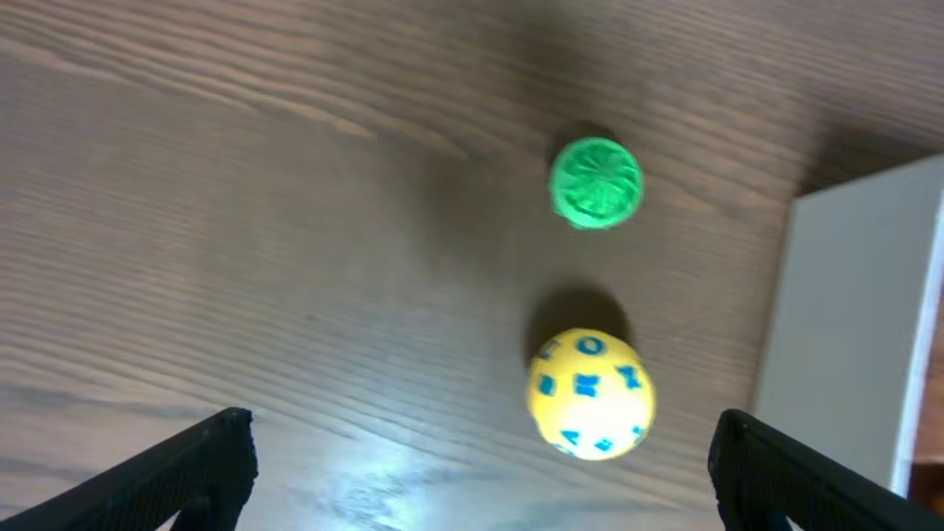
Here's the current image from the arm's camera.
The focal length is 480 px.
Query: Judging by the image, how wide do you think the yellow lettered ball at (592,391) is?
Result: 0.059 m
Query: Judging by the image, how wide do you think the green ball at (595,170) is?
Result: 0.053 m
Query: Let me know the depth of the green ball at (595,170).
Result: 0.271 m
